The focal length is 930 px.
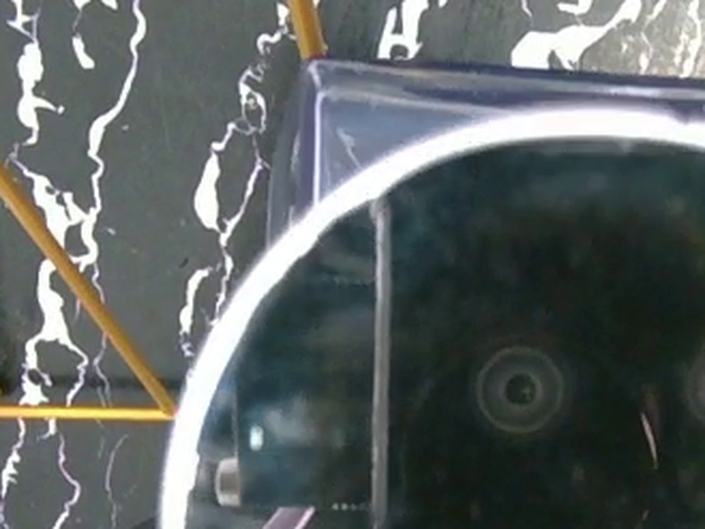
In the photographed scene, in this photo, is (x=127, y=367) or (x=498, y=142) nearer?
(x=498, y=142)

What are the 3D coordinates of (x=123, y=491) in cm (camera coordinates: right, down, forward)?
(-9.0, 9.2, 39.0)

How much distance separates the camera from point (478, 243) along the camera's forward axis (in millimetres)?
66

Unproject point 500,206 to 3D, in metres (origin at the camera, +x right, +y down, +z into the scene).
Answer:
(0.011, -0.004, 0.066)

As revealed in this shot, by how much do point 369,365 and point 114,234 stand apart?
1.032 feet

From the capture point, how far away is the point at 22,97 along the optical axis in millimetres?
366

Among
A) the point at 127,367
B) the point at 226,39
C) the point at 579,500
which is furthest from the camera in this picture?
the point at 127,367

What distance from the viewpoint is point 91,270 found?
1.227 feet

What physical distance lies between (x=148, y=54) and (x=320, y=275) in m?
0.302

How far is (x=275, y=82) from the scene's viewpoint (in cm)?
34.5

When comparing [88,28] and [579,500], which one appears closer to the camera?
[579,500]

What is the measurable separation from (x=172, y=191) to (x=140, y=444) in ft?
0.335

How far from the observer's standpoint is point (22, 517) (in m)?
0.402

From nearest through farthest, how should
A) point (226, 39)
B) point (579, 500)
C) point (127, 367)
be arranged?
point (579, 500)
point (226, 39)
point (127, 367)

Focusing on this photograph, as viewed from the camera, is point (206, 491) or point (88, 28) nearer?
point (206, 491)

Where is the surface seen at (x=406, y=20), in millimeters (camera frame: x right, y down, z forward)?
(20, -84, 332)

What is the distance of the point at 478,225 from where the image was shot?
2.61 inches

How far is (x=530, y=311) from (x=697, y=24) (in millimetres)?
281

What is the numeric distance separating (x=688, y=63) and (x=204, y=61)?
17.0cm

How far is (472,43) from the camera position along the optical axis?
0.329 metres

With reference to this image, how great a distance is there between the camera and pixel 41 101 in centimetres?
36.4

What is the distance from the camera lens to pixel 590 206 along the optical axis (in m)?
0.065

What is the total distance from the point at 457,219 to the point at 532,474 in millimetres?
19
